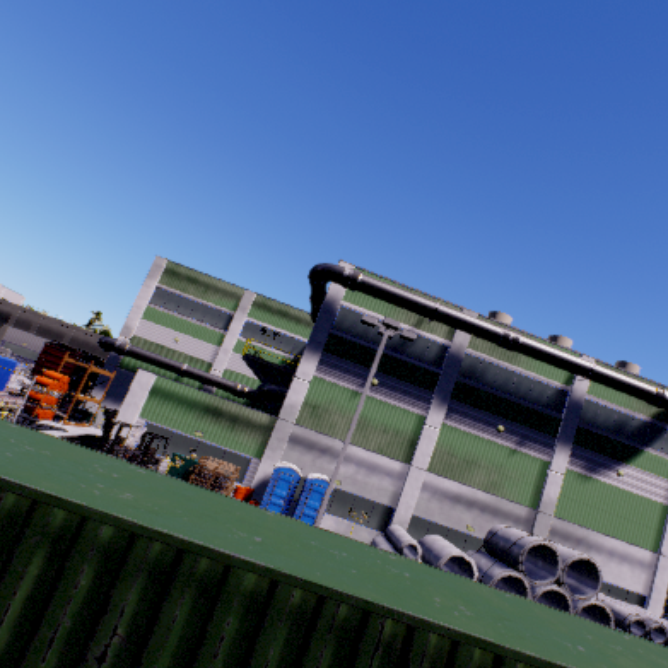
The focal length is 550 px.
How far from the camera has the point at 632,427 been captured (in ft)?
104

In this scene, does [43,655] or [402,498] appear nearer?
[43,655]

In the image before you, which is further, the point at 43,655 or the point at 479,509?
the point at 479,509

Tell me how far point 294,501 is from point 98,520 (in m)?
28.9

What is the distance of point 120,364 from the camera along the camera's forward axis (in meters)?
47.8

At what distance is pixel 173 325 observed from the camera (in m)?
48.6

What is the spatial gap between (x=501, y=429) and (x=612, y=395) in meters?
7.71

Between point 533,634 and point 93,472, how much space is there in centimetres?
311

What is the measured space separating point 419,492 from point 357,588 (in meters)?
29.1

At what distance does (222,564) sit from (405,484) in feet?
95.3

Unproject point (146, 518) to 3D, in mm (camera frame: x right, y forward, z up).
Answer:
(-985, 3027, -998)

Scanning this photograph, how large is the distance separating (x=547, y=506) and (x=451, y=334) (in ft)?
38.2

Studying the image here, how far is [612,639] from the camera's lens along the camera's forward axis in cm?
407

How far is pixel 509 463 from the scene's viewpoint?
1223 inches

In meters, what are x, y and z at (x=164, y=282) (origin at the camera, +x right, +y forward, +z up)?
(-14.16, 49.35, 4.19)

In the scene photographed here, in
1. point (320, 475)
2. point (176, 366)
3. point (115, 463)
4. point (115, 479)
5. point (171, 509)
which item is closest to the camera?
point (171, 509)

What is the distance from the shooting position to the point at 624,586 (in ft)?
97.4

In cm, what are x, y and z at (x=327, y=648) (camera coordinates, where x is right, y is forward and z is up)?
(-3, 273, -160)

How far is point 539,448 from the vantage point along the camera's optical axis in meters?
31.3

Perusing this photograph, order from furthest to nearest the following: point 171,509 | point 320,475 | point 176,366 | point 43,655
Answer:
point 176,366 → point 320,475 → point 171,509 → point 43,655

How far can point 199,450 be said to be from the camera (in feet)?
102

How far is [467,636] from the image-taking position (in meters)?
2.72

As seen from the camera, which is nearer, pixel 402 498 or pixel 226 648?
pixel 226 648
